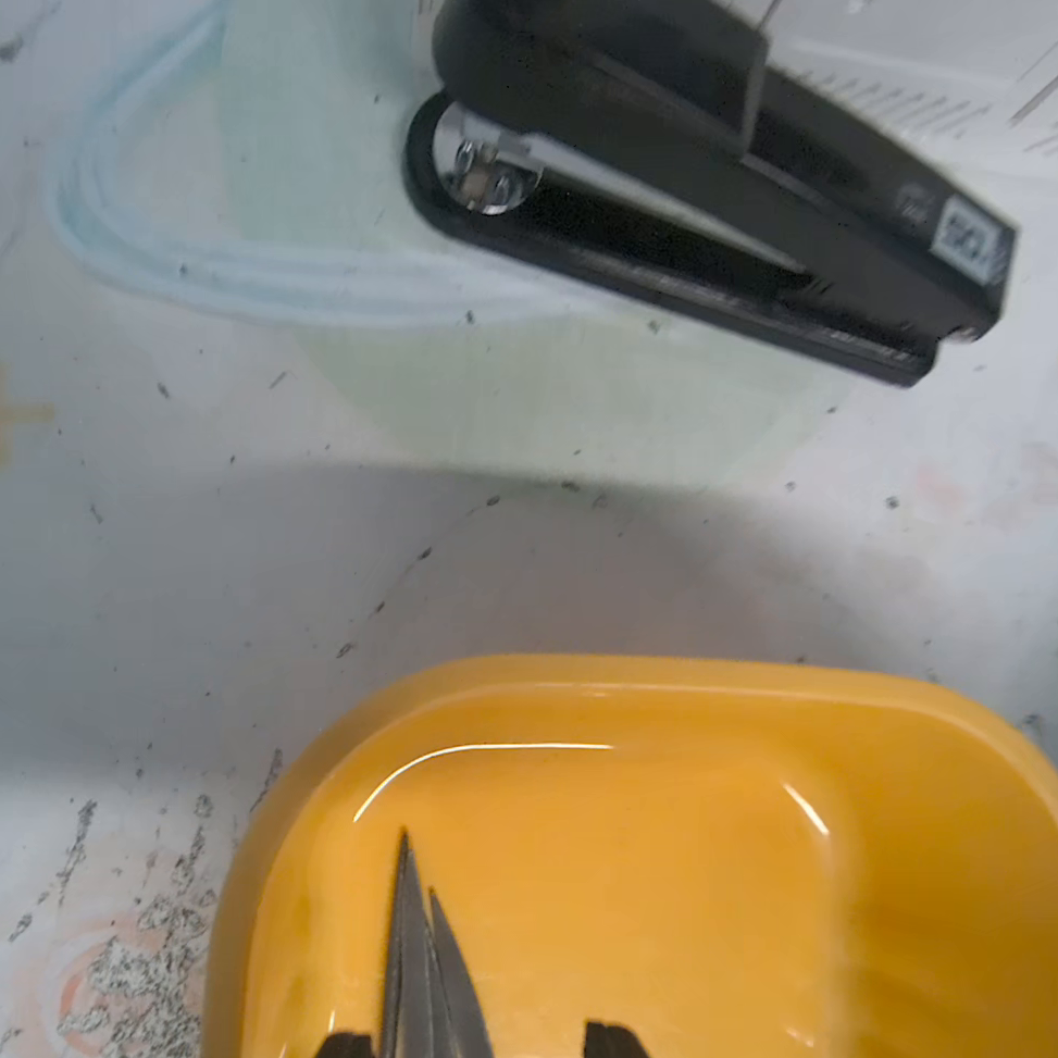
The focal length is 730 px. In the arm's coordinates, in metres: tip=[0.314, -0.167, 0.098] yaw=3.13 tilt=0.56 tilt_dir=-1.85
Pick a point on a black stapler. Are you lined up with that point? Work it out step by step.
Black stapler: pixel (620, 151)
Spot straight below the gripper: (422, 872)
Error right in the image ≈ 0.038 m
Error up in the image ≈ 0.147 m
Image right, in the arm's axes = (cos(yaw), sin(yaw)) = (cos(3.13), sin(3.13)) = (-1.000, 0.012)
Image up, in the arm's axes = (-sin(yaw), cos(yaw)) = (-0.012, -1.000)
Move = error right × image right + error up × image up = 0.038 × (-1.000, 0.012) + 0.147 × (-0.012, -1.000) = (-0.040, -0.147) m
Target = tip + move = (0.314, -0.167) + (-0.040, -0.147) = (0.274, -0.314) m
Length of the move = √((-0.040)² + (-0.147)²) = 0.152 m
Lined up (within 0.02 m)? 0.152 ≥ 0.02, so no
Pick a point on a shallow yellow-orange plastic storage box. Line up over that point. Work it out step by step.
Shallow yellow-orange plastic storage box: pixel (786, 867)
Spot straight below the gripper: (422, 872)
Error right in the image ≈ 0.096 m
Error up in the image ≈ -0.003 m
Image right, in the arm's axes = (cos(yaw), sin(yaw)) = (cos(3.13), sin(3.13)) = (-1.000, 0.012)
Image up, in the arm's axes = (-sin(yaw), cos(yaw)) = (-0.012, -1.000)
Move = error right × image right + error up × image up = 0.096 × (-1.000, 0.012) + (-0.003) × (-0.012, -1.000) = (-0.096, 0.004) m
Target = tip + move = (0.314, -0.167) + (-0.096, 0.004) = (0.218, -0.163) m
Length of the move = √((-0.096)² + 0.004²) = 0.096 m
Lined up to begin with (within 0.02 m)? 0.096 ≥ 0.02, so no
